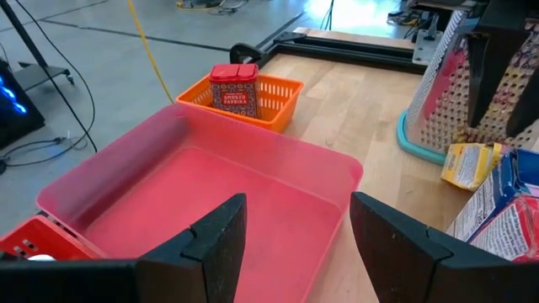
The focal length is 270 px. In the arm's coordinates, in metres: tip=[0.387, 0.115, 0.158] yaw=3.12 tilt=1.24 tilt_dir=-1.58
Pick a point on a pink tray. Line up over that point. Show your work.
Pink tray: at (194, 156)
Where the gripper would land: below the image
Error right in the image ≈ -0.121 m
Error up in the image ≈ 0.212 m
Image right, in the arm's axes = (cos(yaw), sin(yaw)) = (cos(3.12), sin(3.12)) = (-1.000, 0.022)
Image up, in the arm's axes = (-sin(yaw), cos(yaw)) = (-0.022, -1.000)
Move = error right × image right + error up × image up = -0.121 × (-1.000, 0.022) + 0.212 × (-0.022, -1.000) = (0.116, -0.215) m
Target = tip + move = (0.387, 0.115) + (0.116, -0.215) = (0.503, -0.100) m
Distance to move = √(0.116² + (-0.215)²) = 0.244 m
Lined up before the move (within 0.02 m)? 0.244 ≥ 0.02, so no
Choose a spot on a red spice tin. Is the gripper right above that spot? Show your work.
Red spice tin: at (232, 77)
Where the gripper would land: below the image
Error right in the image ≈ -0.064 m
Error up in the image ≈ 0.275 m
Image right, in the arm's axes = (cos(yaw), sin(yaw)) = (cos(3.12), sin(3.12)) = (-1.000, 0.022)
Image up, in the arm's axes = (-sin(yaw), cos(yaw)) = (-0.022, -1.000)
Move = error right × image right + error up × image up = -0.064 × (-1.000, 0.022) + 0.275 × (-0.022, -1.000) = (0.058, -0.276) m
Target = tip + move = (0.387, 0.115) + (0.058, -0.276) = (0.445, -0.161) m
Distance to move = √(0.058² + (-0.276)²) = 0.282 m
Lined up (within 0.02 m)? 0.282 ≥ 0.02, so no
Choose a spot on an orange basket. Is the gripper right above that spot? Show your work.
Orange basket: at (280, 89)
Where the gripper would land: below the image
Error right in the image ≈ -0.001 m
Error up in the image ≈ 0.308 m
Image right, in the arm's axes = (cos(yaw), sin(yaw)) = (cos(3.12), sin(3.12)) = (-1.000, 0.022)
Image up, in the arm's axes = (-sin(yaw), cos(yaw)) = (-0.022, -1.000)
Move = error right × image right + error up × image up = -0.001 × (-1.000, 0.022) + 0.308 × (-0.022, -1.000) = (-0.006, -0.308) m
Target = tip + move = (0.387, 0.115) + (-0.006, -0.308) = (0.381, -0.193) m
Distance to move = √((-0.006)² + (-0.308)²) = 0.308 m
Lined up (within 0.02 m)? 0.308 ≥ 0.02, so no
